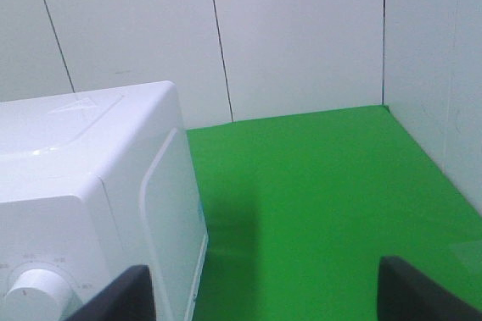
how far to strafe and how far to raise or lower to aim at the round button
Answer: left by 0.134 metres / down by 0.092 metres
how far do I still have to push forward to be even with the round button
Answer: 0.126 metres
